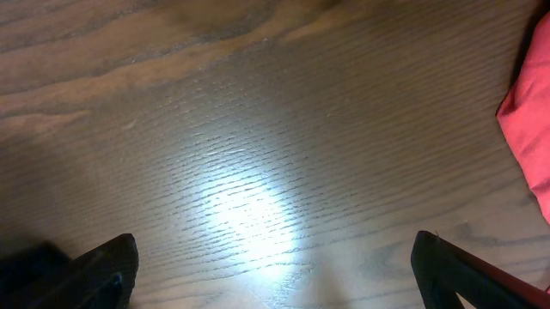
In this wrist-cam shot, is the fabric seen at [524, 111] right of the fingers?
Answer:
Yes
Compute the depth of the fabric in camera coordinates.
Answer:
About 19.3 cm
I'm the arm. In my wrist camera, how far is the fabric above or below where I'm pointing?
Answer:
1.8 cm up
